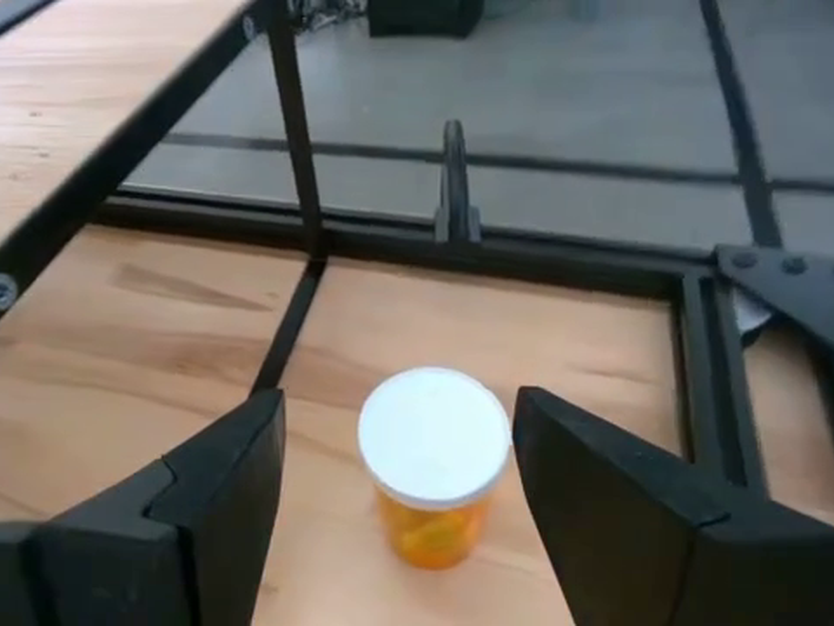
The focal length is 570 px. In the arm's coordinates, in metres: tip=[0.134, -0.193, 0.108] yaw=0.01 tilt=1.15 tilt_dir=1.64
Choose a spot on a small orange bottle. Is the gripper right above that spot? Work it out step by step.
Small orange bottle: at (433, 465)
Where the gripper would land: (431, 621)
Error right in the picture ≈ 0.005 m
Error up in the picture ≈ 0.023 m
Picture right, in the arm's axes = (cos(yaw), sin(yaw)) = (cos(0.01), sin(0.01)) = (1.000, 0.010)
Picture up, in the arm's axes = (-sin(yaw), cos(yaw)) = (-0.010, 1.000)
Move = error right × picture right + error up × picture up = 0.005 × (1.000, 0.010) + 0.023 × (-0.010, 1.000) = (0.005, 0.023) m
Target = tip + move = (0.134, -0.193) + (0.005, 0.023) = (0.139, -0.170) m
Length of the move = √(0.005² + 0.023²) = 0.024 m
Lined up (within 0.02 m)? 0.024 ≥ 0.02, so no
